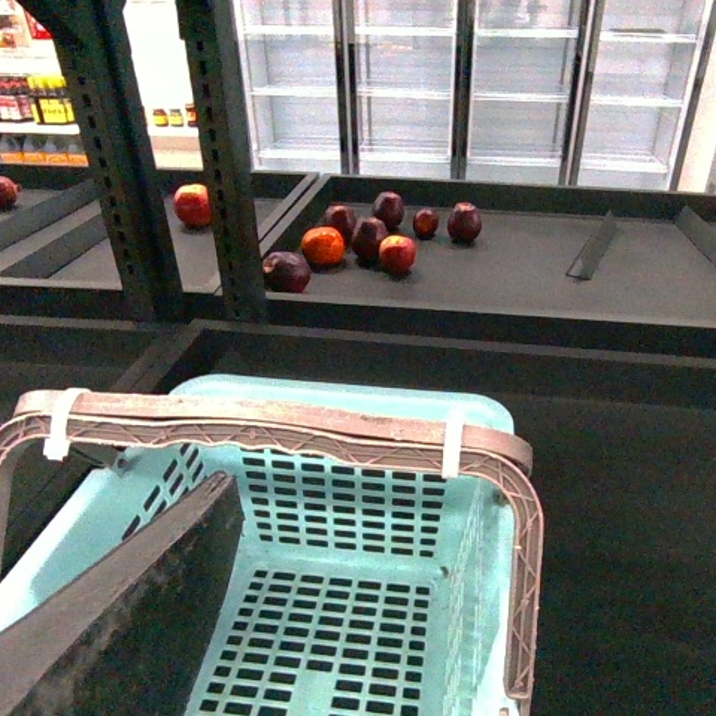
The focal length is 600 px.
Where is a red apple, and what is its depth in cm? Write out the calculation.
Pixel: (397, 249)
Edge pixels: (397, 234), (397, 275)
Size in pixels = 275 - 234 = 41 px
True size: about 8.2 cm
Distance = focal length * true size / size in pixels = 600 * 8.2 / 41 = 120.0 cm
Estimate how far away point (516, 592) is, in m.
0.28
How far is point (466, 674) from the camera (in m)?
0.39
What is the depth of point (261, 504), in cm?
56.8
